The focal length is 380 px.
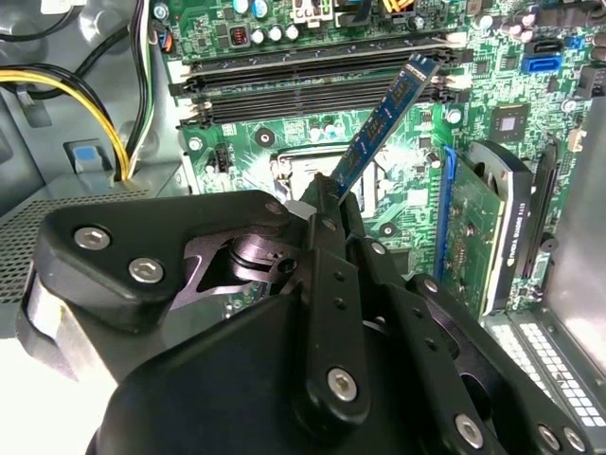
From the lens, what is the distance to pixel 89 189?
0.228m

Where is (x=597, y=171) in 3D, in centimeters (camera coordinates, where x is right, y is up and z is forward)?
(18.0, 3.2, 22.6)

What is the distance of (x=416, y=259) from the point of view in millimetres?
277

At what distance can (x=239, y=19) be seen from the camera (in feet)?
0.639

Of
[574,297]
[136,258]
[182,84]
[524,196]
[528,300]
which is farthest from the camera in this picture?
[528,300]

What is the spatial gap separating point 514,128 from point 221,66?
17.5cm

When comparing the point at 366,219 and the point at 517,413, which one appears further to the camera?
the point at 366,219

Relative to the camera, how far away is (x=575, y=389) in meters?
0.242

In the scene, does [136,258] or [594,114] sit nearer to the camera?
[136,258]

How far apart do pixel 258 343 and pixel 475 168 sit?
177 millimetres

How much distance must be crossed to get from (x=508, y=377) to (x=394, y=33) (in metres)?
0.176

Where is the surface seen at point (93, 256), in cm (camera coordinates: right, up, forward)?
(-4.0, -0.6, 7.1)

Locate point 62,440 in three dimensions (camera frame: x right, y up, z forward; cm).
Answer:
(-9.7, -8.7, 15.0)

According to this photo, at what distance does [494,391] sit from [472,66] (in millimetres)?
180

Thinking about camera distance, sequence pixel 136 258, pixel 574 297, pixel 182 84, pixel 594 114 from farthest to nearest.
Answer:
1. pixel 574 297
2. pixel 594 114
3. pixel 182 84
4. pixel 136 258

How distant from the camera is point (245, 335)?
0.252ft

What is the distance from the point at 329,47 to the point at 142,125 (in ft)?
0.379

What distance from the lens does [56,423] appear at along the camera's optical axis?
0.470 ft

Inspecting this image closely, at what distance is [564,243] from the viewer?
262mm

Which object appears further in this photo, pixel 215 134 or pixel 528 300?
pixel 528 300

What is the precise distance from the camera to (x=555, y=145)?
0.218 meters

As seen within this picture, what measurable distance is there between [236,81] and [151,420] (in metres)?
0.188

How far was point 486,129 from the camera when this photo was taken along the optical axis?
0.226 meters
